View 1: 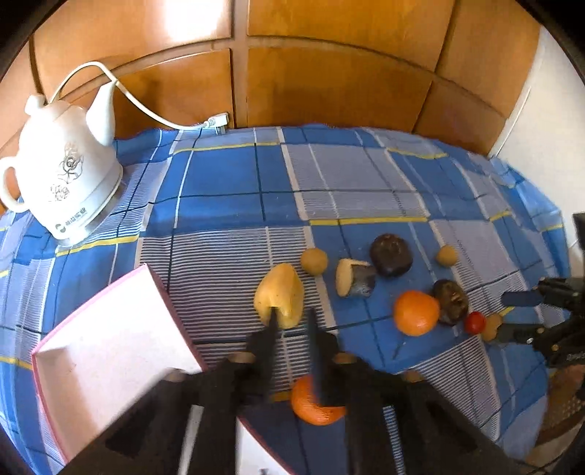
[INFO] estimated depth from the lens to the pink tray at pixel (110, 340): 0.14 metres
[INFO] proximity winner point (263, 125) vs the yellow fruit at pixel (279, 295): The yellow fruit at pixel (279, 295)
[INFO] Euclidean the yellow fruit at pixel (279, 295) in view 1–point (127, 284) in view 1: 0.12 metres
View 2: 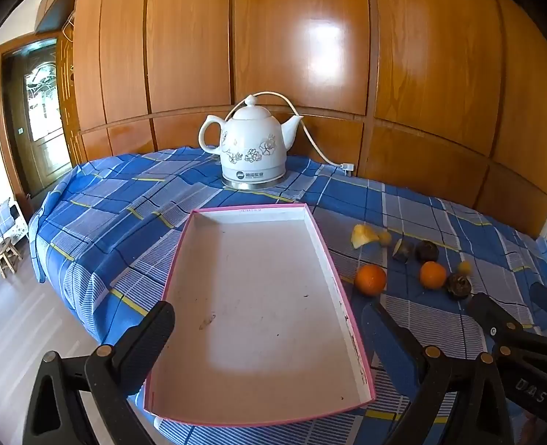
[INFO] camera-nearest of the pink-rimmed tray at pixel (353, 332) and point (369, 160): The pink-rimmed tray at pixel (353, 332)
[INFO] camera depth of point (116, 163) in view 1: 0.22 metres
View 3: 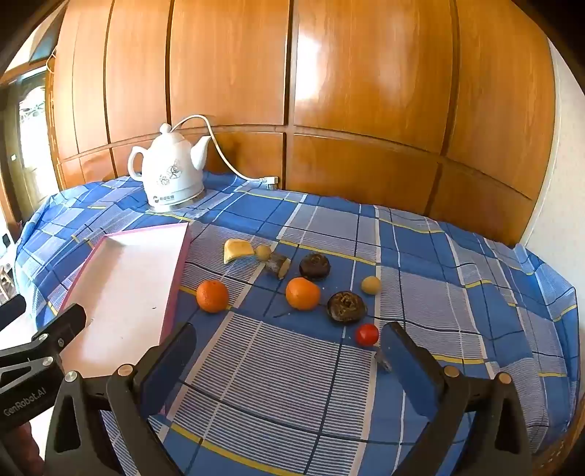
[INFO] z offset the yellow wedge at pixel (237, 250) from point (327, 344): 0.08 metres
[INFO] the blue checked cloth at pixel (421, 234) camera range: 0.42 metres
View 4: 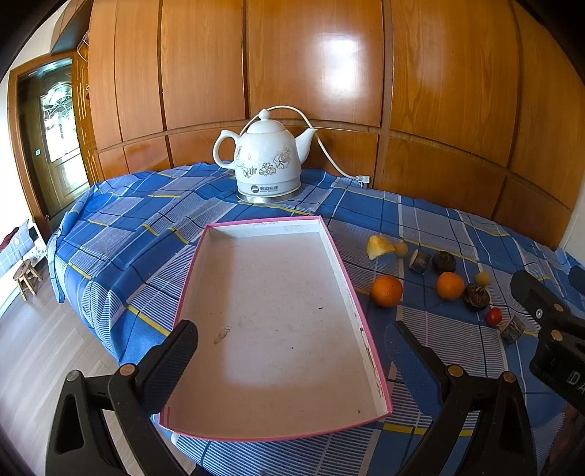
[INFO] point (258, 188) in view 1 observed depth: 0.25 metres
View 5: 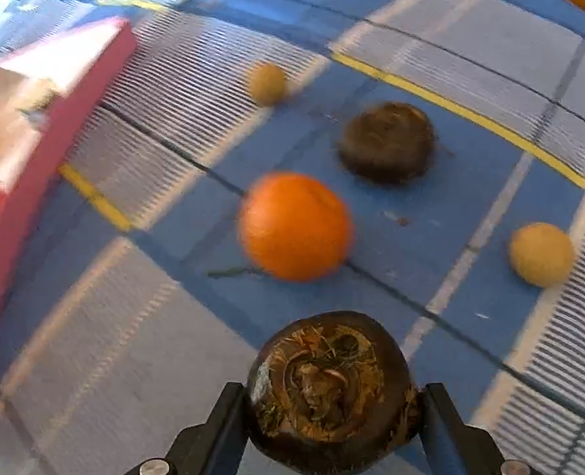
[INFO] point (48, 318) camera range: 0.17 metres
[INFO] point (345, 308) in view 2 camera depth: 0.20 metres
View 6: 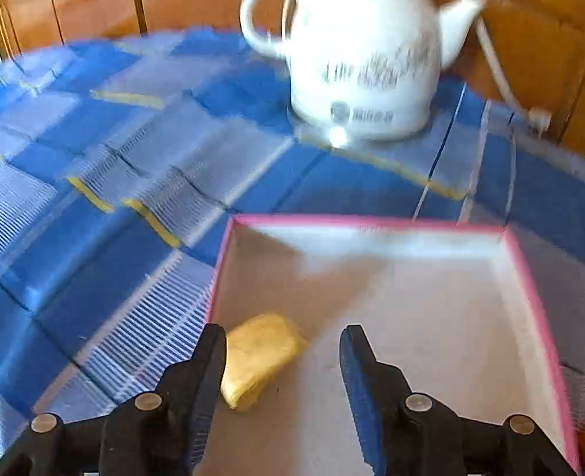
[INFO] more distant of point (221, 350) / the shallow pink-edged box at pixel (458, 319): The shallow pink-edged box at pixel (458, 319)
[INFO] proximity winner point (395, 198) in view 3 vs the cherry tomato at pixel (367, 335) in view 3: The cherry tomato at pixel (367, 335) in view 3
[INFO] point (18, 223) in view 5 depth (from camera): 0.19 metres
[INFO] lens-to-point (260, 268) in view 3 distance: 0.32 metres
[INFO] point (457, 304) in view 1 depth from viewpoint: 0.17 metres
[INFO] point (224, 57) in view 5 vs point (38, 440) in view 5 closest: Point (38, 440) in view 5
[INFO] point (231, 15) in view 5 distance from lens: 0.28 metres
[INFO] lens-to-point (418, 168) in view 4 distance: 0.48 metres
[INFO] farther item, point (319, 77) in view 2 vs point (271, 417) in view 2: Point (319, 77) in view 2
